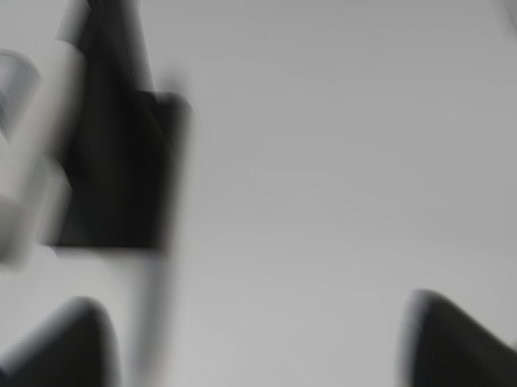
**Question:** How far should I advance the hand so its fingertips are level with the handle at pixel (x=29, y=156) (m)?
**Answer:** around 0.153 meters

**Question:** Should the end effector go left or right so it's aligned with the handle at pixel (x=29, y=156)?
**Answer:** left

